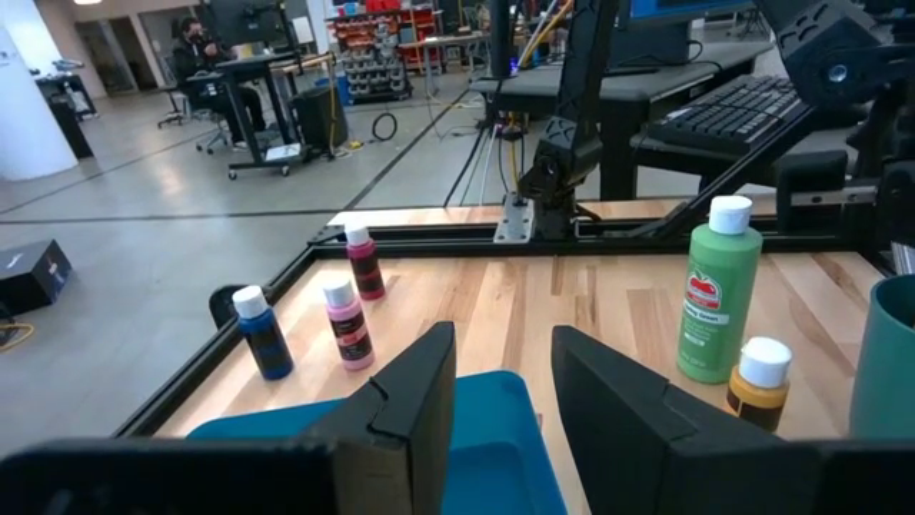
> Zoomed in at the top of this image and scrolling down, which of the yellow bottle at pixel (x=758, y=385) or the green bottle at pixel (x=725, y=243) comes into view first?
The green bottle
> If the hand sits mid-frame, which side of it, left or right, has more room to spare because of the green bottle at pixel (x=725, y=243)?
Left
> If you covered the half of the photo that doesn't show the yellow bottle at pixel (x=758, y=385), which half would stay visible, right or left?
Right
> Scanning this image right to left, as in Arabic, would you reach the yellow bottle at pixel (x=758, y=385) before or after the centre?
Before
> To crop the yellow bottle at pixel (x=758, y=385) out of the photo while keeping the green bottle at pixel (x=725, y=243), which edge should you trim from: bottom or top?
Bottom
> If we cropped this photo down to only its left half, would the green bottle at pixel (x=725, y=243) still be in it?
No
